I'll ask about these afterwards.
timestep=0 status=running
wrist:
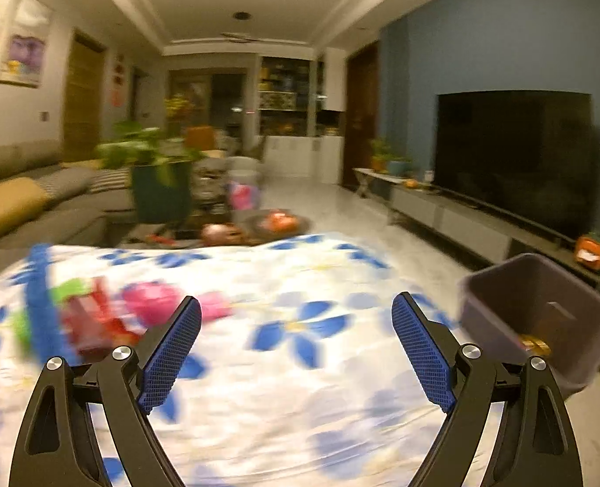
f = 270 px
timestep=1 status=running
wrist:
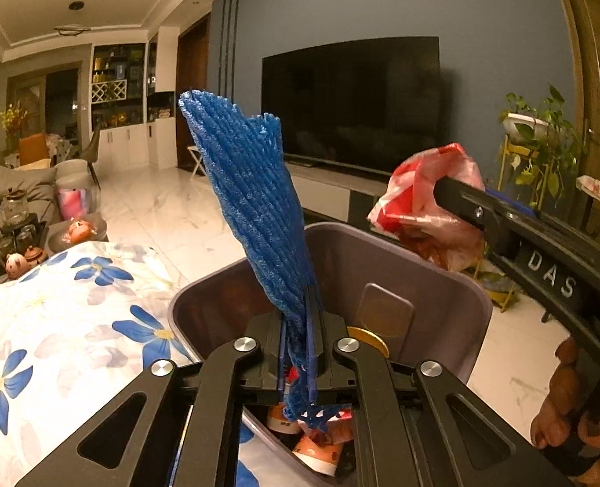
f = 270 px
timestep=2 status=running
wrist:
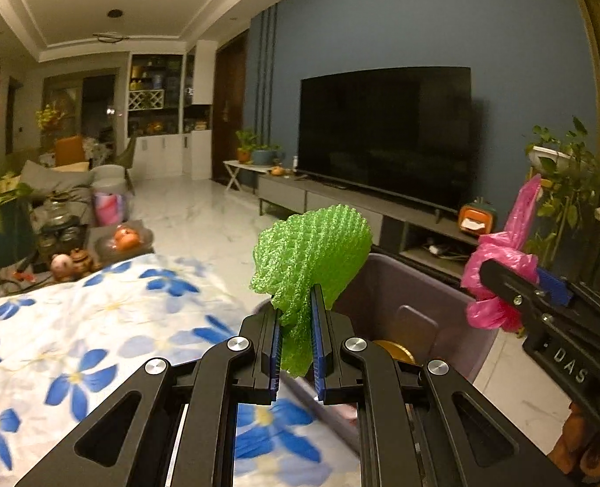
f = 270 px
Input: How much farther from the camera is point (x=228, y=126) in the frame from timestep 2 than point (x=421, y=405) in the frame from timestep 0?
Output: 346 cm.
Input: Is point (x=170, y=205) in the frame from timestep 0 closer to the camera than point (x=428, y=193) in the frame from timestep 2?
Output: Yes.
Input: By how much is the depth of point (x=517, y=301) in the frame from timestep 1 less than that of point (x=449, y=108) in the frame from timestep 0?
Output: 64 cm.
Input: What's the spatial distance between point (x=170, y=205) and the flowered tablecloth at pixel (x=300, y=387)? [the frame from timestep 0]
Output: Roughly 56 cm.
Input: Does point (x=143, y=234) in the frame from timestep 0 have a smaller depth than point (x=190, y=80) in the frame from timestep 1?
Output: Yes.
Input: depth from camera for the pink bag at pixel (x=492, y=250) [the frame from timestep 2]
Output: Roughly 14 cm.
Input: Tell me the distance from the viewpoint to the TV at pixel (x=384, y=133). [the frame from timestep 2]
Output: Roughly 157 cm.
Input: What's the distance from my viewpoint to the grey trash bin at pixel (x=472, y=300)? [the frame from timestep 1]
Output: Roughly 23 cm.
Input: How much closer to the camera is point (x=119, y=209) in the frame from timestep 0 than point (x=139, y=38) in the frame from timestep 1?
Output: 166 cm.
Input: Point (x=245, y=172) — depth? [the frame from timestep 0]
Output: Roughly 238 cm.
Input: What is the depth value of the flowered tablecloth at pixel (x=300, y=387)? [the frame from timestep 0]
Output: Roughly 20 cm.
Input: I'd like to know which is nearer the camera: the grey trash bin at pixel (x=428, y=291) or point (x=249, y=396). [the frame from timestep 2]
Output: Point (x=249, y=396).
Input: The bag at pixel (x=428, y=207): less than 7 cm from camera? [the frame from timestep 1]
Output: No.
